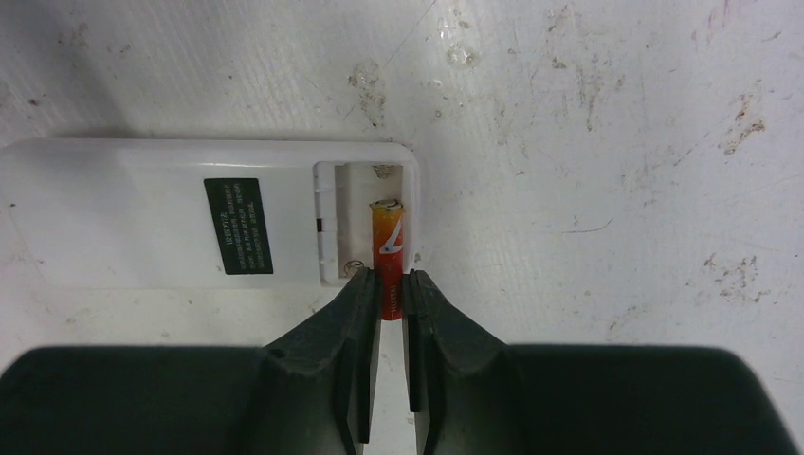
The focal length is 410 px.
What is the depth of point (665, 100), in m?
0.14
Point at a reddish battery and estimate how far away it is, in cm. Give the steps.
Pixel: (386, 209)
Edge pixels: (387, 199), (393, 319)
Span in pixels = sqrt((393 - 387)**2 + (319 - 199)**2) = 120 px
True span ~ 4.2 cm
Depth = focal length * true span / span in pixels = 410 * 4.2 / 120 = 14.3 cm
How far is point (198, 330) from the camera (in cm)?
17.8
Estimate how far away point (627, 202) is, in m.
0.16
